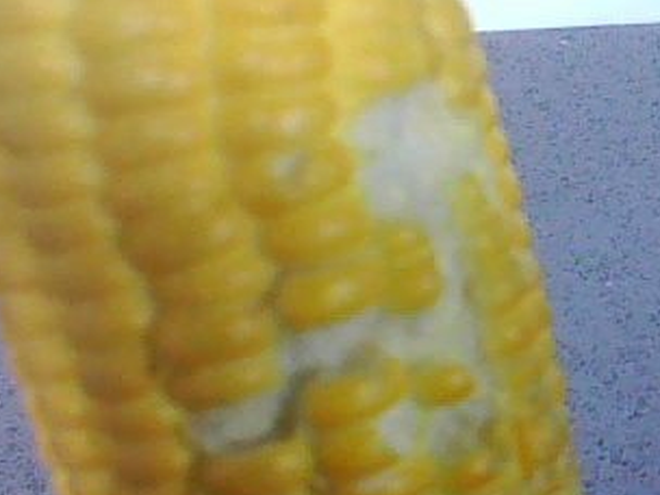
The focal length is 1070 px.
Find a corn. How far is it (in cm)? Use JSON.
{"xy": [242, 192], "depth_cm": 7.5}
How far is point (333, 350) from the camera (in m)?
0.079
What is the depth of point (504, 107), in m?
0.527
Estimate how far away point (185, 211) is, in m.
0.075
